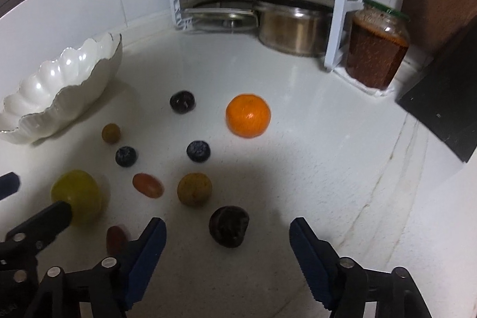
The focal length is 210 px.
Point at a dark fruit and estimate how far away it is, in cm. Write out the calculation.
Location: (229, 221)
Opposite edges: (210, 220), (245, 231)
Size in the image = √((245 − 210)² + (231 − 220)²) = 37 px
Actual size ≈ 2.5 cm
Depth = focal length × actual size ÷ size in the image = 210 × 2.5 ÷ 37 = 14.2 cm
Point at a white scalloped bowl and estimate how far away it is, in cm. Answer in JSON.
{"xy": [51, 107], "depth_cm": 17.7}
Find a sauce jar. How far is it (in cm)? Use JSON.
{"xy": [378, 40], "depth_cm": 20.4}
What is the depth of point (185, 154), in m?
0.20
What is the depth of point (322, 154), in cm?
19.6
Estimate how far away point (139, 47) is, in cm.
40.9
